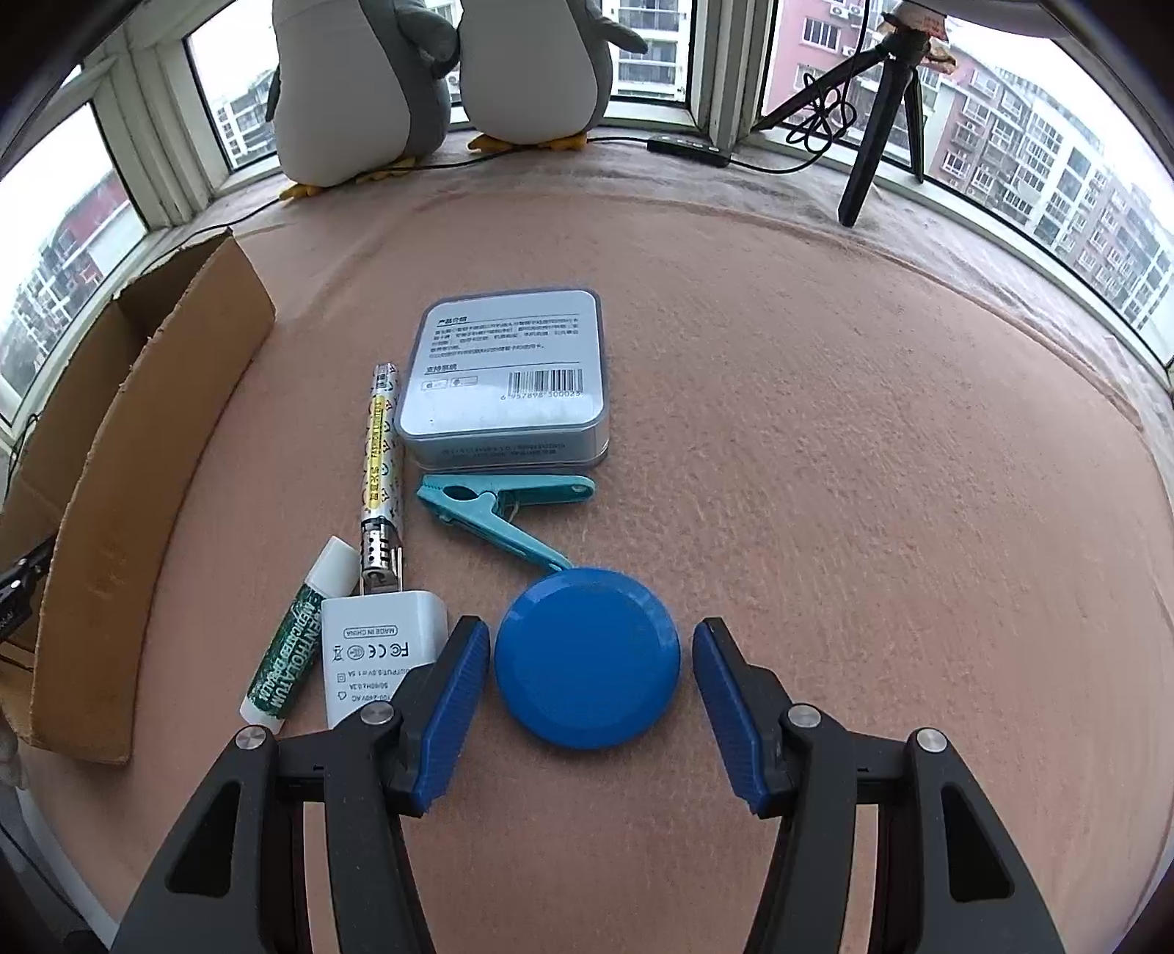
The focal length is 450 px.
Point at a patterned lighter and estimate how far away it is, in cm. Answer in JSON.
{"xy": [382, 471], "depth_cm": 13.0}
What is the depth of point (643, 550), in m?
0.140
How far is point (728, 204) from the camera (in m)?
0.241
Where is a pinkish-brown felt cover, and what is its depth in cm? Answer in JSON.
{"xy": [842, 456], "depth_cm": 15.4}
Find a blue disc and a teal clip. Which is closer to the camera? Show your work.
Blue disc: pixel (588, 655), depth ≈ 11.2 cm
Teal clip: pixel (500, 514), depth ≈ 13.9 cm
Comparison: 11.2 < 13.9
Closer to the camera: blue disc
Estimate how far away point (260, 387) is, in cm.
17.7
